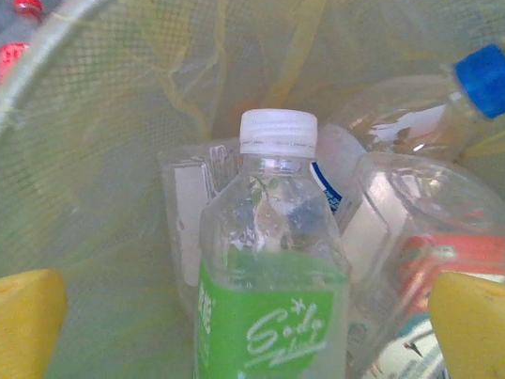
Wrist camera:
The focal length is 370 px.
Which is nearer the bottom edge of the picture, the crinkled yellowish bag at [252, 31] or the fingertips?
The fingertips
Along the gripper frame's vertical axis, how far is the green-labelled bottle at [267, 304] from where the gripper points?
Down by 0.030 metres
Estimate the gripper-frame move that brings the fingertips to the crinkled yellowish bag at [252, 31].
Right by 0.002 metres, then up by 0.048 metres, then forward by 0.104 metres
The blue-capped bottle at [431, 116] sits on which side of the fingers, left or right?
Right
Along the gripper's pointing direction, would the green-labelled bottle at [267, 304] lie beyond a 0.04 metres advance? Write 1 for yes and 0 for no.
0
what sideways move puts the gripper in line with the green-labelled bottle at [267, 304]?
Right by 0.006 metres
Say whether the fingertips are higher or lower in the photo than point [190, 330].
Higher
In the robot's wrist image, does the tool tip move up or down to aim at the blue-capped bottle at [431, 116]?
Up
